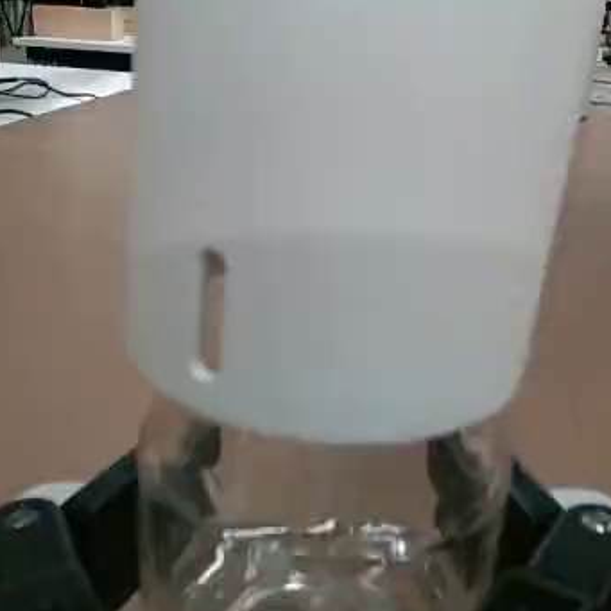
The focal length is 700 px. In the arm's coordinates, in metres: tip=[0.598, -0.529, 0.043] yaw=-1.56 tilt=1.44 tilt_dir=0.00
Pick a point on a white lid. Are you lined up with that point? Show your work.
White lid: at (361, 92)
Going straight down, the gripper lands at: (325, 593)
Error right in the image ≈ 0.003 m
Error up in the image ≈ -0.055 m, ignoring height (the point only appears above the landing spot because of the viewpoint)
Image right, in the arm's axes = (cos(yaw), sin(yaw)) = (cos(-1.56), sin(-1.56)) = (0.011, -1.000)
Image up, in the arm's axes = (-sin(yaw), cos(yaw)) = (1.000, 0.011)
Move = error right * image right + error up * image up = 0.003 * (0.011, -1.000) + (-0.055) * (1.000, 0.011) = (-0.055, -0.004) m
Target = tip + move = (0.598, -0.529) + (-0.055, -0.004) = (0.543, -0.533) m
Length of the move = sqrt((-0.055)^2 + (-0.004)^2) = 0.055 m
Lined up (within 0.02 m)? 0.055 >= 0.02, so no
